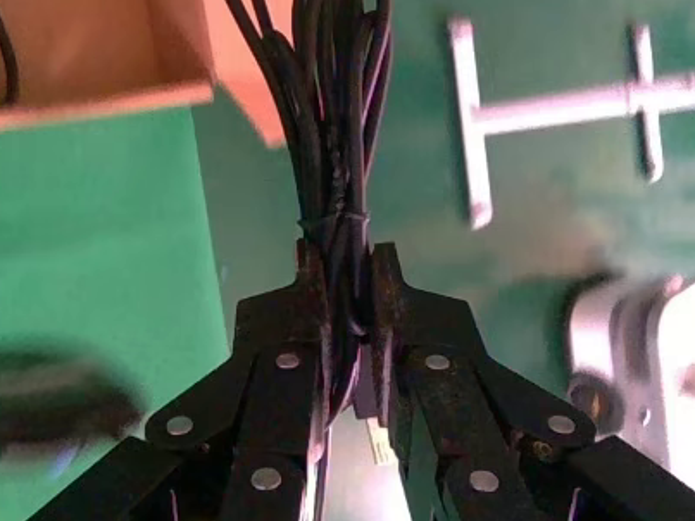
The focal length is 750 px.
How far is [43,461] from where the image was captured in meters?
0.412

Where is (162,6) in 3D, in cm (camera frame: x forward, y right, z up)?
(45.4, -11.4, 15.7)

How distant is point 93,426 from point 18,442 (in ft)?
0.146

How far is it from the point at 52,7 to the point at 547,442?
1.341 ft

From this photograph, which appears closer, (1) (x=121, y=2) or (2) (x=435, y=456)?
(2) (x=435, y=456)

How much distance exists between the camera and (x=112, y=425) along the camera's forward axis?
441 mm

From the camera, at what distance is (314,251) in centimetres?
14.1

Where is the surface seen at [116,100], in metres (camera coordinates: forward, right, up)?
(0.395, -0.124, 0.086)

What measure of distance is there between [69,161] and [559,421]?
378mm

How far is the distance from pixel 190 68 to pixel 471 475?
409mm

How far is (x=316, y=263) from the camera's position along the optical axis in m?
0.140

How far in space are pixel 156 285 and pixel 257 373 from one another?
367 millimetres

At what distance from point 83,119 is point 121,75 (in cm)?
4.0

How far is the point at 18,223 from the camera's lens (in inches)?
15.79

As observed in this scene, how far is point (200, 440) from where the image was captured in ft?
0.321

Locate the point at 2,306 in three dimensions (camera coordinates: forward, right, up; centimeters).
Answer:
(39.6, -18.7, -2.5)

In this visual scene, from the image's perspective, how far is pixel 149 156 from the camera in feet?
1.499

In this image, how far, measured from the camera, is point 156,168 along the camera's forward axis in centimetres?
46.1

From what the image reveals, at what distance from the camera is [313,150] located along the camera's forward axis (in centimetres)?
14.0
